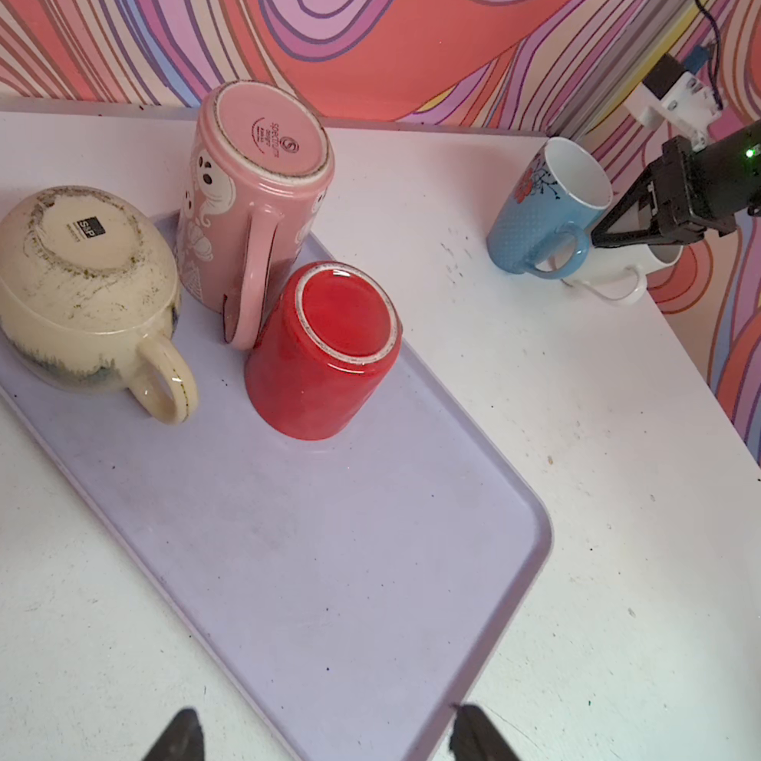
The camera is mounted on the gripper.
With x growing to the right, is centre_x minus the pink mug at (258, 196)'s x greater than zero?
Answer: yes
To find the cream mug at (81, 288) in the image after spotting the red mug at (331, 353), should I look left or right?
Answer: left
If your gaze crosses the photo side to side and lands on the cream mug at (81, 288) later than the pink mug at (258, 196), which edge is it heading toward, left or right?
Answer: left
